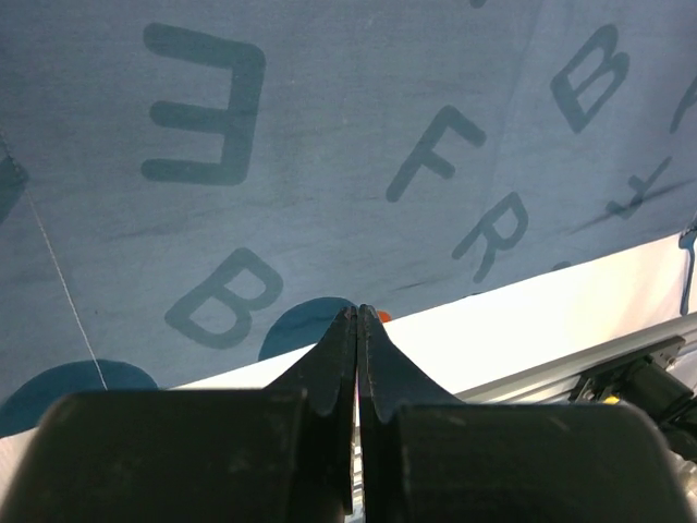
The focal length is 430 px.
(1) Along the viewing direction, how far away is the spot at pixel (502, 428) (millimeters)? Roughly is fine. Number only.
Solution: 32
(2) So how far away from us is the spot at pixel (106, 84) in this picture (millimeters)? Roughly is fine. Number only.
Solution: 145
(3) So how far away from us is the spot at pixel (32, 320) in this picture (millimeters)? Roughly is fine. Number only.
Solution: 181
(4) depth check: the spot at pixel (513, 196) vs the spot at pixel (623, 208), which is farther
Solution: spot at pixel (623, 208)
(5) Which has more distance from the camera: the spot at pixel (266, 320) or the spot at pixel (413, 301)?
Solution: spot at pixel (413, 301)
